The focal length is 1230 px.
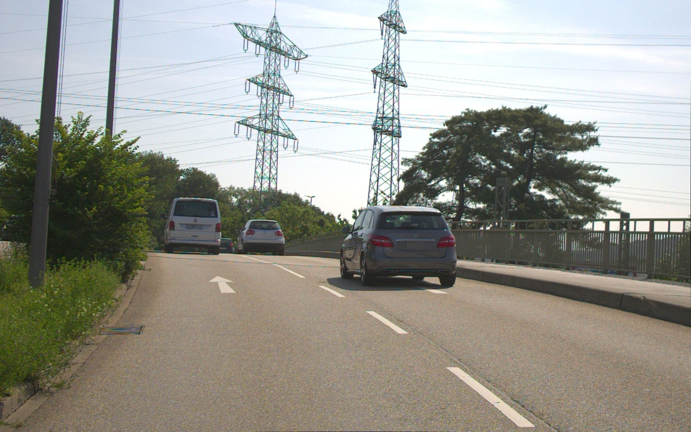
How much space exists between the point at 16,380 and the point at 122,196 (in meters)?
12.9

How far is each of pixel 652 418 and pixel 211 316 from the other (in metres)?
8.91

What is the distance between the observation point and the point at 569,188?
66.5 meters

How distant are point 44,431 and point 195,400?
157 cm

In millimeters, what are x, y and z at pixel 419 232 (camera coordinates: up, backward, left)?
(-363, -22199, -1371)

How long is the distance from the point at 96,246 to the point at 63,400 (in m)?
11.6

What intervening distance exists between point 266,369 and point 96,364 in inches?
67.1

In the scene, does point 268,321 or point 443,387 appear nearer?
point 443,387

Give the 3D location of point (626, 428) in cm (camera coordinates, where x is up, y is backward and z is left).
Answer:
(-148, -847, -195)

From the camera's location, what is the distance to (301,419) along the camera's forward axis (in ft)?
29.0

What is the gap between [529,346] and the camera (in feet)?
43.4

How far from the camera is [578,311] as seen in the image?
17510 mm

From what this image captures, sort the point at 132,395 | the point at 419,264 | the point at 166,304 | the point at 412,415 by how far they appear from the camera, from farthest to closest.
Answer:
the point at 419,264, the point at 166,304, the point at 132,395, the point at 412,415

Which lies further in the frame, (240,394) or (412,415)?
(240,394)

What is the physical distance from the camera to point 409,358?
12.2 metres

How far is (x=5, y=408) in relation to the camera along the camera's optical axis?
336 inches

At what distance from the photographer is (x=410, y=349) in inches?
511

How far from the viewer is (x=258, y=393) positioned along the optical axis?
10.0 m

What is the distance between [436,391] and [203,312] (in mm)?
7579

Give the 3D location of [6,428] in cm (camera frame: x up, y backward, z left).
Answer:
(-145, -832, 227)

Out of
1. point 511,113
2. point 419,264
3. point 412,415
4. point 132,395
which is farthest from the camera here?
point 511,113

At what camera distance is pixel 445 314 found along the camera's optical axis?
17.1 metres
